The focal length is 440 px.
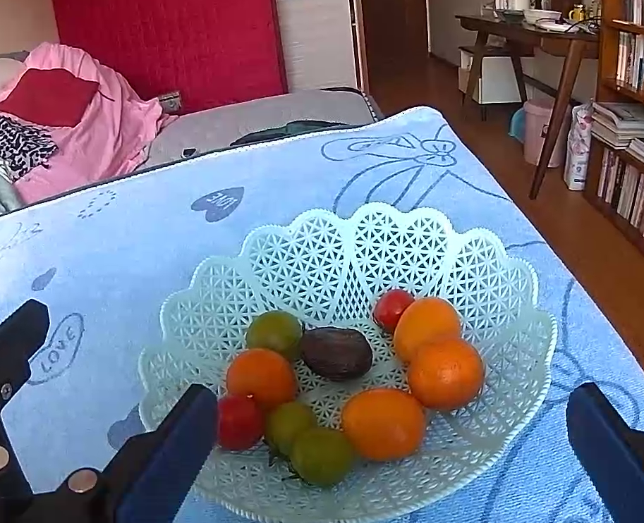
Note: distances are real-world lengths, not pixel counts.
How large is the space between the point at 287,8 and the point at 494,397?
344.1 cm

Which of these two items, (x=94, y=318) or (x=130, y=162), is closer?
(x=94, y=318)

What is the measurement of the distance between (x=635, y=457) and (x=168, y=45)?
11.077ft

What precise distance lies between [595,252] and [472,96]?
166.7 centimetres

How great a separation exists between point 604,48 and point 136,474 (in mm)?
1919

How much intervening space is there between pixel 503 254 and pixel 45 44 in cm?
259.1

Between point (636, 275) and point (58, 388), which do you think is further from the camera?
point (636, 275)

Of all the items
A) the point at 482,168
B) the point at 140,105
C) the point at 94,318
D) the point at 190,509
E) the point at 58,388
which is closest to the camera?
the point at 190,509

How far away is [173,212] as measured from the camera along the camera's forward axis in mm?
475

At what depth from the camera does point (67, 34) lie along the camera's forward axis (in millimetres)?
2686

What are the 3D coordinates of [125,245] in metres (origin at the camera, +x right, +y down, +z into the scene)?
(-0.211, -0.017, 0.432)

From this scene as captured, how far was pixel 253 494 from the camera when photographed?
0.515 feet

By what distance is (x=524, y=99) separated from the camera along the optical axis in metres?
2.572

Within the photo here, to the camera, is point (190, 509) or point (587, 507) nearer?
point (587, 507)

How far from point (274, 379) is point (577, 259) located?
4.914 ft

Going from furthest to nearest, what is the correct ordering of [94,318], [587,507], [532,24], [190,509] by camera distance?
1. [532,24]
2. [94,318]
3. [190,509]
4. [587,507]

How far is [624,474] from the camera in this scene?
0.065 meters

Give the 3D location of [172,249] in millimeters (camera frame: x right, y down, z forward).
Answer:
(-148, -12, 410)

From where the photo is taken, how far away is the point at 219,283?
11.05 inches

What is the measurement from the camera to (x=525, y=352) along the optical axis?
195 mm

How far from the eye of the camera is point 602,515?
0.150 m

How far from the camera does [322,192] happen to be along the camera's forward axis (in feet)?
1.414

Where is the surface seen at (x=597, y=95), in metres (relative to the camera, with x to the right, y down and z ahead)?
(1.111, -0.706, 1.437)
